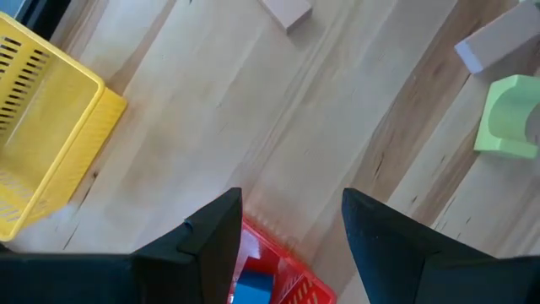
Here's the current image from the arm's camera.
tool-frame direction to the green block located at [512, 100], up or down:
Up
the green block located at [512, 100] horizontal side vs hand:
Right
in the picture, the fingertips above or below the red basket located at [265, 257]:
Above
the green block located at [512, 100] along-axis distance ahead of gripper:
12.7 cm
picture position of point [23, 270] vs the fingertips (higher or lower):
Lower
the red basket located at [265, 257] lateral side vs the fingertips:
Left
